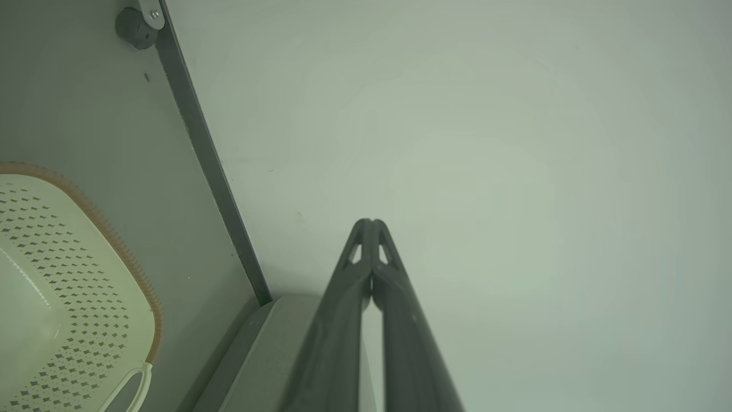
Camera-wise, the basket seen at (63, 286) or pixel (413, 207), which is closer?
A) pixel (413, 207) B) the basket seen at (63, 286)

B

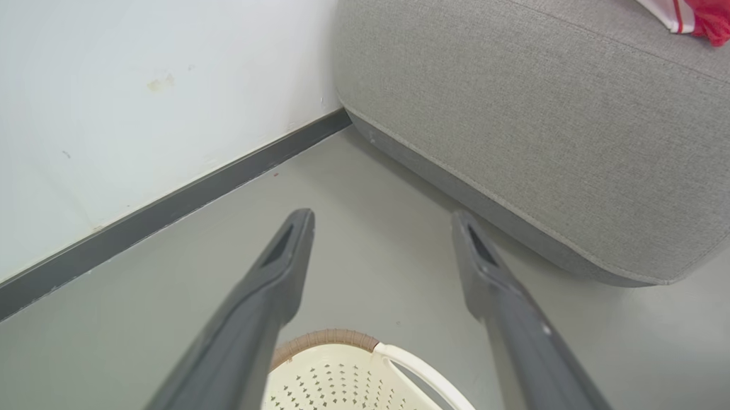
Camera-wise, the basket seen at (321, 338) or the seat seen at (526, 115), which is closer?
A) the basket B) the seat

A

